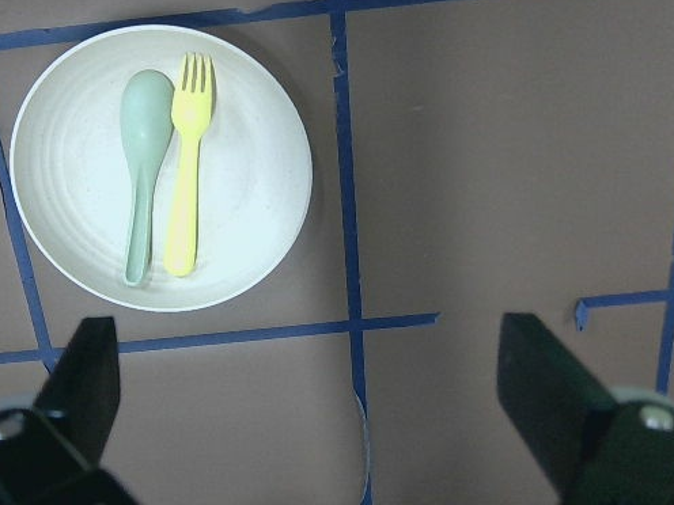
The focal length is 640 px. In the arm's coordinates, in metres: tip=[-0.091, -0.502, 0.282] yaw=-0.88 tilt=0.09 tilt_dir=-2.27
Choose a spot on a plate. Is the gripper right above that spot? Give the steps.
Plate: pixel (253, 198)
Spot straight below the gripper: (280, 115)
Offset right in the image ≈ -0.019 m
Offset up in the image ≈ -0.062 m
Image right, in the arm's axes = (cos(yaw), sin(yaw)) = (cos(-0.88), sin(-0.88)) = (0.637, -0.771)
Image up, in the arm's axes = (-sin(yaw), cos(yaw)) = (0.771, 0.637)
Move = offset right × image right + offset up × image up = -0.019 × (0.637, -0.771) + (-0.062) × (0.771, 0.637) = (-0.060, -0.025) m
Target = tip + move = (-0.091, -0.502) + (-0.060, -0.025) = (-0.151, -0.527) m
Length of the move = √((-0.060)² + (-0.025)²) = 0.065 m
Lined up (within 0.02 m)? 0.065 ≥ 0.02, so no
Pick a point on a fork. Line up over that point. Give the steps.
Fork: pixel (186, 179)
Spot straight below the gripper: (280, 115)
Offset right in the image ≈ -0.064 m
Offset up in the image ≈ -0.044 m
Image right, in the arm's axes = (cos(yaw), sin(yaw)) = (cos(-0.88), sin(-0.88)) = (0.637, -0.771)
Image up, in the arm's axes = (-sin(yaw), cos(yaw)) = (0.771, 0.637)
Move = offset right × image right + offset up × image up = -0.064 × (0.637, -0.771) + (-0.044) × (0.771, 0.637) = (-0.075, 0.021) m
Target = tip + move = (-0.091, -0.502) + (-0.075, 0.021) = (-0.166, -0.481) m
Length of the move = √((-0.075)² + 0.021²) = 0.078 m
Lined up to begin with (within 0.02 m)? 0.078 ≥ 0.02, so no
